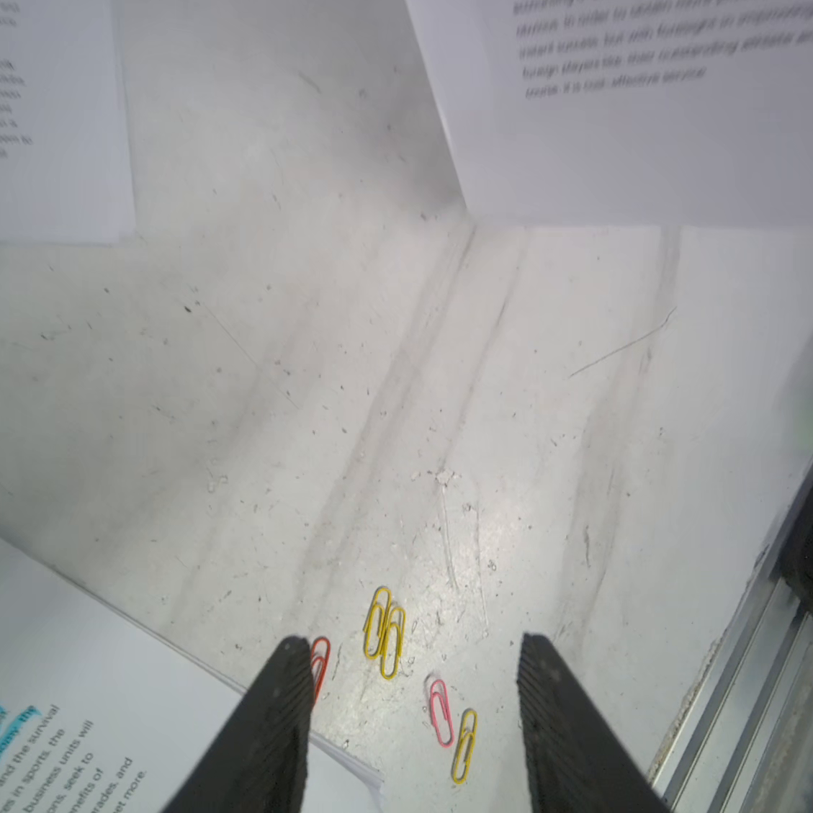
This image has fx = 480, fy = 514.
As shown by the wrist cam, the gripper reaches the red paperclip located at (438, 694) in aim by moving down.
The axial distance from the jaws to the red paperclip located at (438, 694) is 7.4 centimetres.
In the photo, the red paperclip located at (438, 694) is found to the right of the gripper.
